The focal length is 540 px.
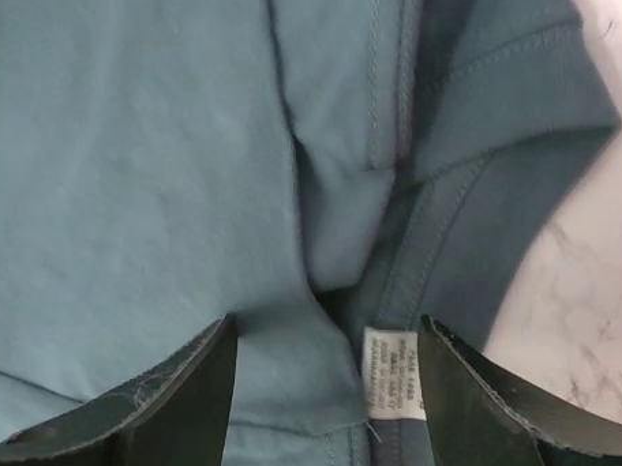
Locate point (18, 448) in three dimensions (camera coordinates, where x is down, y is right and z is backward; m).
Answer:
(0.026, -0.035, -0.063)

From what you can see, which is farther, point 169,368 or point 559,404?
point 169,368

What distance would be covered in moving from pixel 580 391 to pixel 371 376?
0.056m

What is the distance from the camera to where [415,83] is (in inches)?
5.47

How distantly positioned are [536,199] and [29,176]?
16.9 centimetres

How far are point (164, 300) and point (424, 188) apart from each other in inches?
3.53

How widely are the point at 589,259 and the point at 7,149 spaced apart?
194 millimetres

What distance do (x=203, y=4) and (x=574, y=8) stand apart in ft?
0.340

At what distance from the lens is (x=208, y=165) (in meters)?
0.165

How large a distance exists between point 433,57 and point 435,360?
7.6 cm

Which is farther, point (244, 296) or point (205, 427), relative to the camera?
point (244, 296)

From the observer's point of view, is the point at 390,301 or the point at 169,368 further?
the point at 390,301

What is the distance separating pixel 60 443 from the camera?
0.067 m

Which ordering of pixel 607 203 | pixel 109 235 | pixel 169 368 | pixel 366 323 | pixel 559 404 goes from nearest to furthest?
pixel 559 404, pixel 169 368, pixel 607 203, pixel 366 323, pixel 109 235

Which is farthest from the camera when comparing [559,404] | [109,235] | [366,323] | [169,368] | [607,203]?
[109,235]

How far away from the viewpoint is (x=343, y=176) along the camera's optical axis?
0.478ft

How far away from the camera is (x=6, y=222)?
199 mm

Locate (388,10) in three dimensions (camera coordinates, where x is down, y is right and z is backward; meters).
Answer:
(-0.053, 0.019, -0.129)

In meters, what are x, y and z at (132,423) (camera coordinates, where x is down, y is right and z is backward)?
(0.028, -0.027, -0.079)

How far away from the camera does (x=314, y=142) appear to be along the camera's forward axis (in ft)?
0.487

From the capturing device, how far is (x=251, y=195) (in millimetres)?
158

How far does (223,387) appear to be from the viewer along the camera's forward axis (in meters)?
0.129

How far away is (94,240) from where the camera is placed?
0.183 metres
